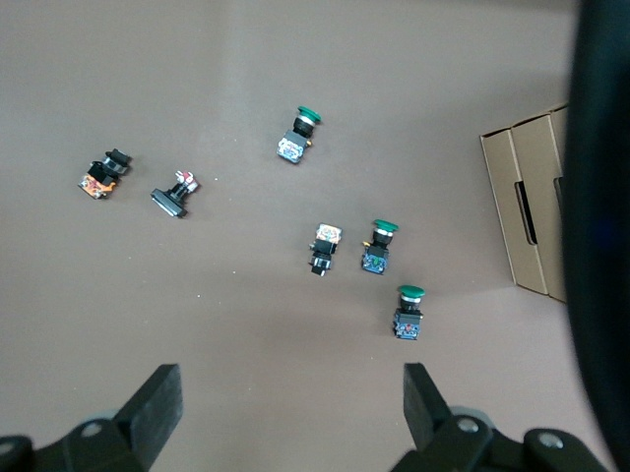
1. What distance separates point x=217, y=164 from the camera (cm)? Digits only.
58.3
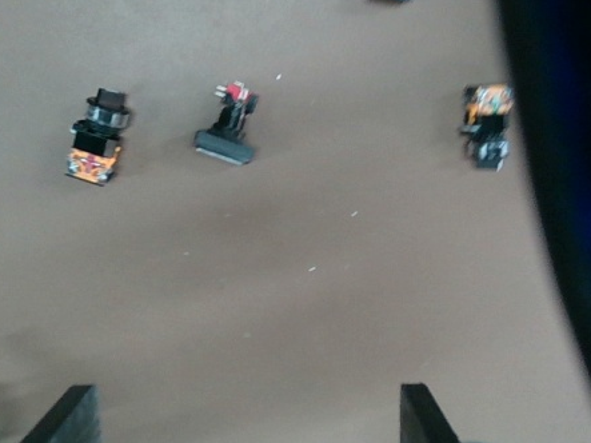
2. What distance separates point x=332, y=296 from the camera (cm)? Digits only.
52.0
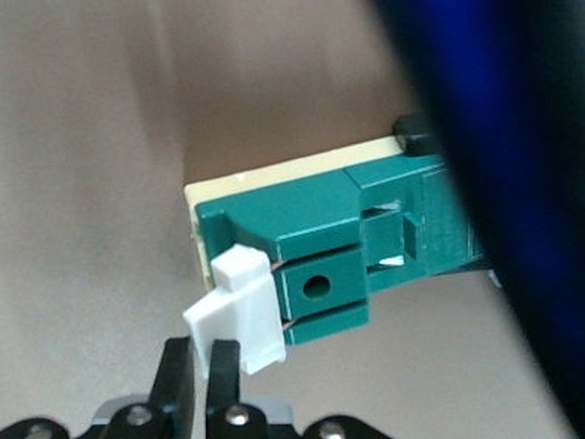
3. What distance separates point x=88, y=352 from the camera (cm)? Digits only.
21.8
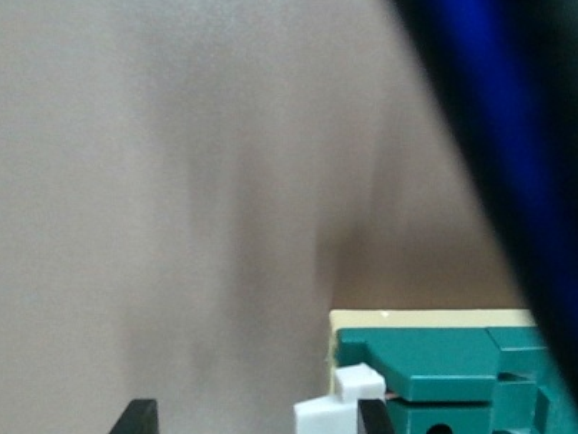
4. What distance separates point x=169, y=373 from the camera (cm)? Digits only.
21.2
